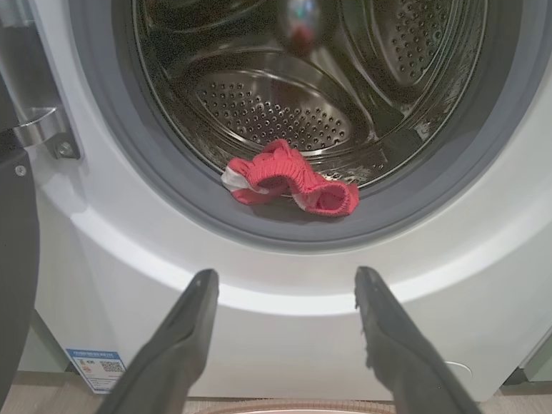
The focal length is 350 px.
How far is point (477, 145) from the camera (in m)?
0.28
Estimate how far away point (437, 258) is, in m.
0.36
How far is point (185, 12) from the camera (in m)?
0.54
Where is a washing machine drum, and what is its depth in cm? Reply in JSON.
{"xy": [385, 76], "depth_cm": 59.5}
